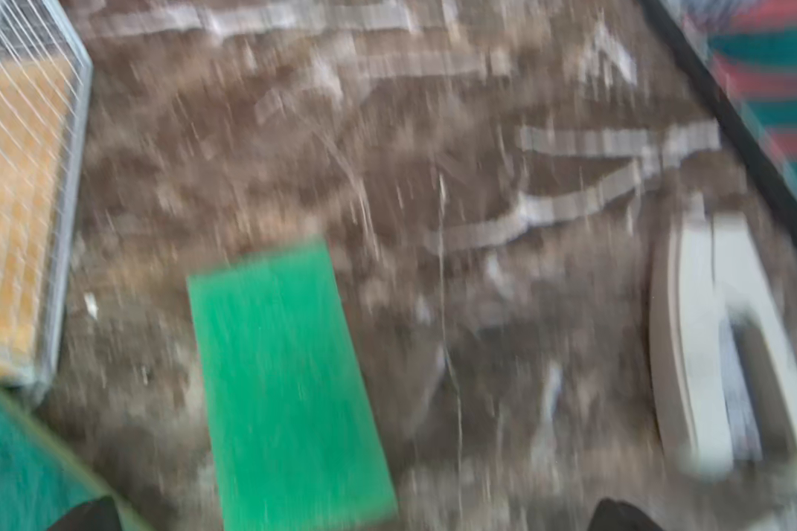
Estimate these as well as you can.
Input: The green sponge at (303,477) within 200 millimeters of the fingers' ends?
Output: Yes
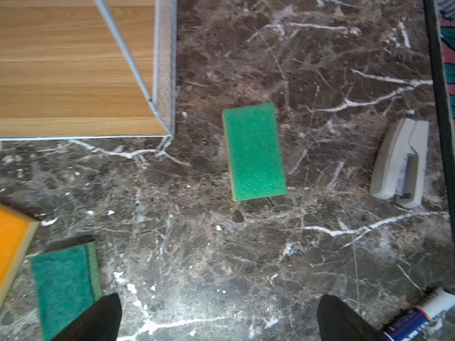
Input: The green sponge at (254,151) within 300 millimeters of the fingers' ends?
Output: Yes
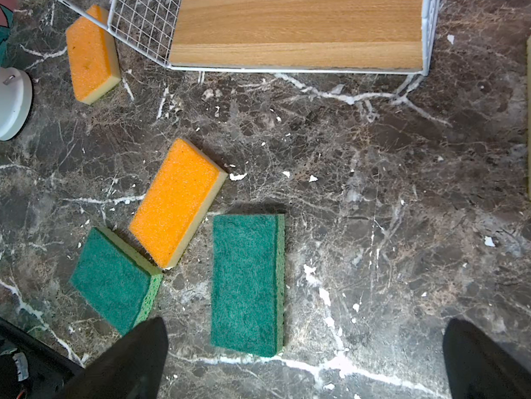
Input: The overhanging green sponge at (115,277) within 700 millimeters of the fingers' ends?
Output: Yes
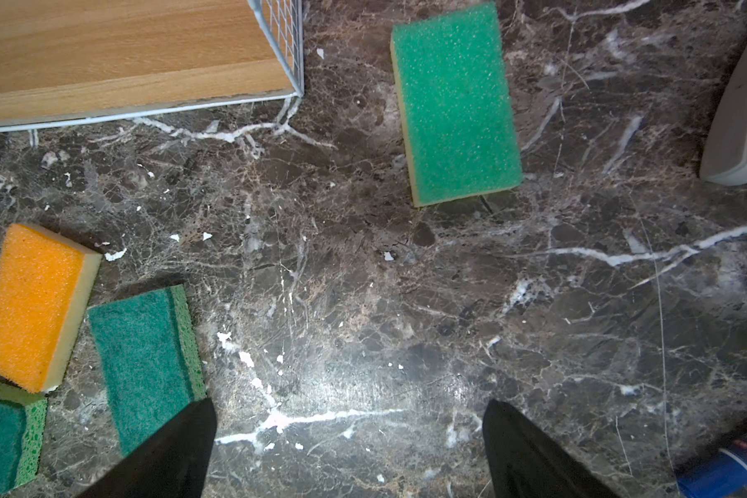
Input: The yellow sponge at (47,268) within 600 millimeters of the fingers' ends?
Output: Yes
